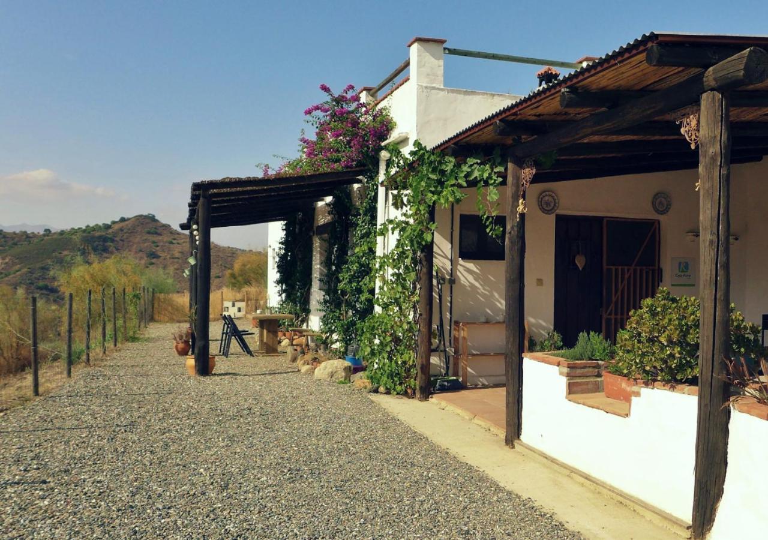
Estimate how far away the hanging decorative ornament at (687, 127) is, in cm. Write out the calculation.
Edge pixels: (688, 106), (691, 149)
Real size: about 26.4 cm
Size in pixels = sqrt((691 - 688)^2 + (149 - 106)^2) = 43 px
Focal length: about 630 px
Depth = focal length * real size / size in pixels = 630 * 26.4 / 43 = 386.8 cm
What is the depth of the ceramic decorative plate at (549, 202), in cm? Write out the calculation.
Edge pixels: (548, 190), (548, 215)
Real size: about 34.1 cm
Size in pixels = 215 - 190 = 25 px
Depth = focal length * real size / size in pixels = 630 * 34.1 / 25 = 859.3 cm
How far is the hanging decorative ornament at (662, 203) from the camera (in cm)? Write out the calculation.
Edge pixels: (661, 191), (661, 215)
Real size: about 35.3 cm
Size in pixels = 215 - 191 = 24 px
Depth = focal length * real size / size in pixels = 630 * 35.3 / 24 = 926.6 cm
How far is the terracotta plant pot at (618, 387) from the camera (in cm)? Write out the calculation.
Edge pixels: (602, 383), (632, 391)
Real size: about 23.6 cm
Size in pixels = sqrt((632 - 602)^2 + (391 - 383)^2) = 31 px
Depth = focal length * real size / size in pixels = 630 * 23.6 / 31 = 479.6 cm
